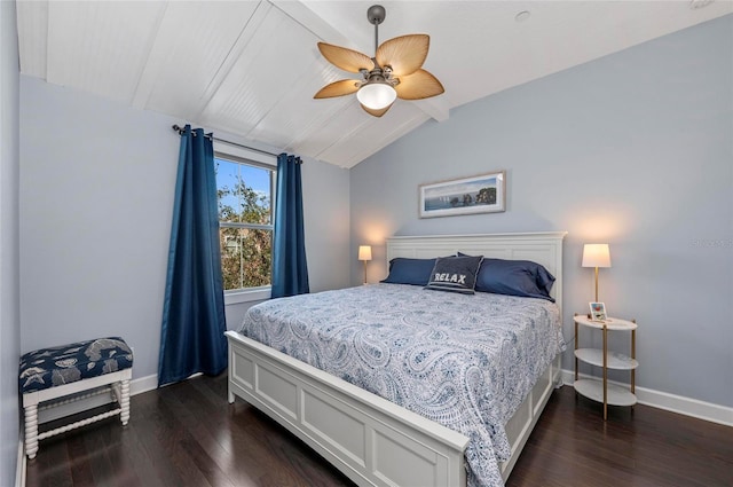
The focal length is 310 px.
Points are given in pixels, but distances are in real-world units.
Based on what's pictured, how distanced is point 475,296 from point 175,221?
2792mm

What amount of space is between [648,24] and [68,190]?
455cm

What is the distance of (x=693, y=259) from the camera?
2258 millimetres

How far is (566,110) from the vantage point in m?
2.82

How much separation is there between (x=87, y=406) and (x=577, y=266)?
422 centimetres

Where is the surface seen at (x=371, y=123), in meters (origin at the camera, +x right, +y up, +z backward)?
(0.06, 1.46, -3.71)

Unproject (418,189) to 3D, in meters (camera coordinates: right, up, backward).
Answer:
(0.66, 0.68, -3.88)

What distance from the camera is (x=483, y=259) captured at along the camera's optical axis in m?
3.02

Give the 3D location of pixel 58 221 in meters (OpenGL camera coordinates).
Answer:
(-2.29, 0.16, -2.27)

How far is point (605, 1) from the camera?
6.92 feet

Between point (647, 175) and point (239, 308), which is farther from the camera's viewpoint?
point (239, 308)

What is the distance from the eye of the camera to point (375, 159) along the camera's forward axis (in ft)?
14.3

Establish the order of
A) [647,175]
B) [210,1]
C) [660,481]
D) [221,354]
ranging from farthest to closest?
[221,354] > [647,175] > [210,1] > [660,481]

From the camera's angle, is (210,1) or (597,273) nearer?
(210,1)

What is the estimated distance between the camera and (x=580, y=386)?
243cm

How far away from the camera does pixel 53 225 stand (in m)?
2.25

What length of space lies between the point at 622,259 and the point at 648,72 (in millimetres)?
1499

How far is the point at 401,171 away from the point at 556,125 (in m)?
1.78

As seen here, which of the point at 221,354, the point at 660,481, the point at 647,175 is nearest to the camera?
the point at 660,481

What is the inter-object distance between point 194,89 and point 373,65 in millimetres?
1672

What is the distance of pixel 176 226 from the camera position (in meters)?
2.81

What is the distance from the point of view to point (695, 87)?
7.41ft
